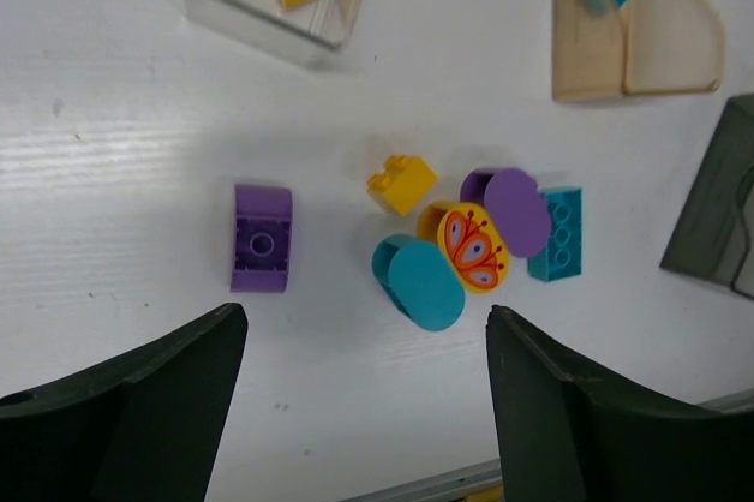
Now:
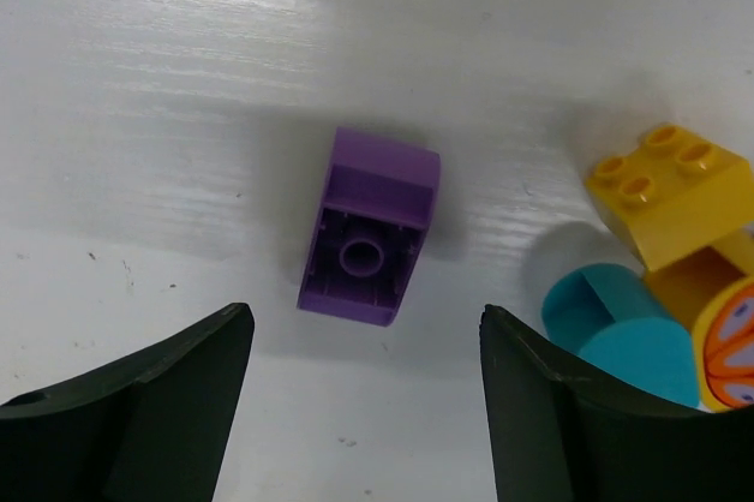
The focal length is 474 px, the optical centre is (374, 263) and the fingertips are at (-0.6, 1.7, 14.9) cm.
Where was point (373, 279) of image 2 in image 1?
[270, 256]
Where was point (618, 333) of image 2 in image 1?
[401, 254]
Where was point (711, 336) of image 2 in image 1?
[448, 246]
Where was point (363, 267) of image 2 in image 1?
[264, 250]
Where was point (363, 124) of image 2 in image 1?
[247, 181]
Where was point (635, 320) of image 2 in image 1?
[407, 244]
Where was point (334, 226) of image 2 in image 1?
[243, 229]
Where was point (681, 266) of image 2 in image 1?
[423, 217]
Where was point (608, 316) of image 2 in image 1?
[396, 249]
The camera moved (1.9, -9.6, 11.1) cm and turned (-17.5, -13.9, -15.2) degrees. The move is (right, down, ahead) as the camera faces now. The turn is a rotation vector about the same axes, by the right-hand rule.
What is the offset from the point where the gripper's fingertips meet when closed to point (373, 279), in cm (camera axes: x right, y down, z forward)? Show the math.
Same point in image 1: (270, 256)
Lens distortion: small
Without the rotation = (270, 256) rotated by (17.5, 13.9, 15.2) degrees = (409, 96)
Disparity in y = 96 - 279 = -183 px
Pixels from centre = 96 - 263 = -167 px
Depth = (focal length × move down - pixels from centre × move ahead) / disparity = (474 × (-9.6) - (-167) × 11.1) / (-183) = (-4550.4 - (-1853.7)) / (-183) = -2696.7 / (-183) = 14.7 cm
Right of the camera = (x - centre x) × depth / focal length = (373 - 374) × 14.7 / 474 = 0.0 cm
Down from the camera = (y - centre y) × depth / focal length = (279 - 263) × 14.7 / 474 = 0.5 cm
From the fingertips = (right, down, depth) - fingertips = (0.0, 0.5, 14.7) - (-0.6, 1.7, 14.9) = (0.6, -1.2, -0.2) cm
If I closed now, would that point be between the fingertips? maybe
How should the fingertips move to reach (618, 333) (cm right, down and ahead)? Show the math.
Same point in image 1: (401, 254)
Lens distortion: small
Without the rotation = (401, 254) rotated by (17.5, 13.9, 15.2) degrees = (547, 125)
Disparity in y = 125 - 333 = -208 px
Pixels from centre = 125 - 263 = -138 px
Depth = (focal length × move down - pixels from centre × move ahead) / disparity = (474 × (-9.6) - (-138) × 11.1) / (-208) = (-4550.4 - (-1531.8)) / (-208) = -3018.6 / (-208) = 14.5 cm
Right of the camera = (x - centre x) × depth / focal length = (618 - 374) × 14.5 / 474 = 7.5 cm
Down from the camera = (y - centre y) × depth / focal length = (333 - 263) × 14.5 / 474 = 2.1 cm
From the fingertips = (right, down, depth) - fingertips = (7.5, 2.1, 14.5) - (-0.6, 1.7, 14.9) = (8.1, 0.4, -0.4) cm
If I closed now, would that point be between the fingertips? no
